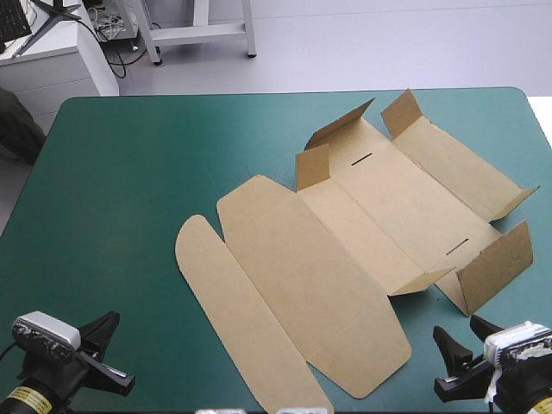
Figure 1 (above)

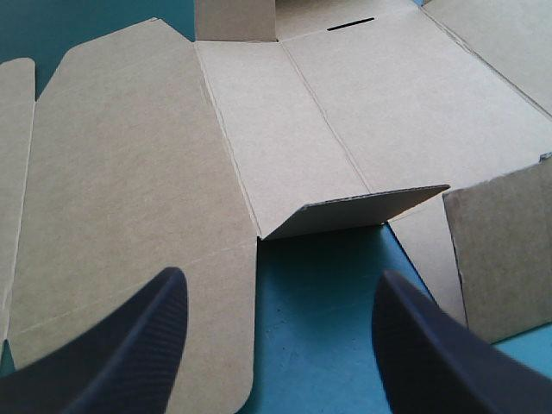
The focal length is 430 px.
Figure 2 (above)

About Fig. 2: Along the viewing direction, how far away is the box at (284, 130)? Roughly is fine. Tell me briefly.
Roughly 16in from the viewpoint.
